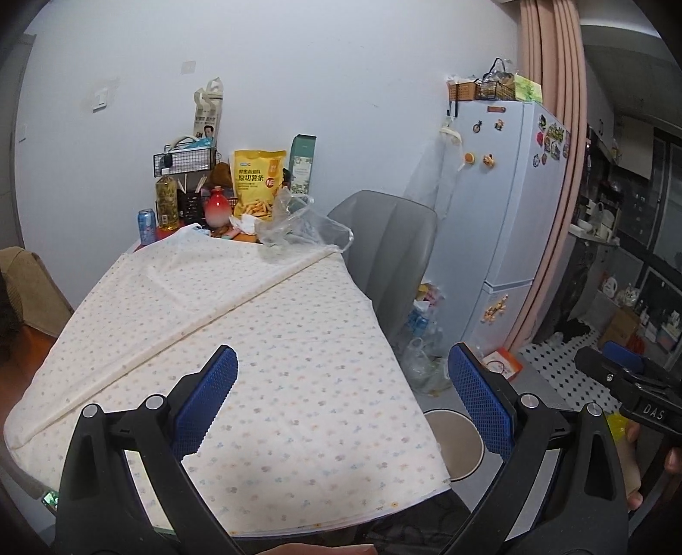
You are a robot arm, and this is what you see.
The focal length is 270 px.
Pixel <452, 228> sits 50.1 inches from the camera.
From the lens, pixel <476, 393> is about 3.2 inches away.
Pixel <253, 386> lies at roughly 13.6 inches from the camera.
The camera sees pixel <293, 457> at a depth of 10.2 inches.
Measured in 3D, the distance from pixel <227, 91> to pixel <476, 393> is 49.9 inches.
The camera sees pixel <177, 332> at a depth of 15.2 inches.
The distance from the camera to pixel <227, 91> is 33.9 inches.
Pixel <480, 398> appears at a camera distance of 3.1 inches.
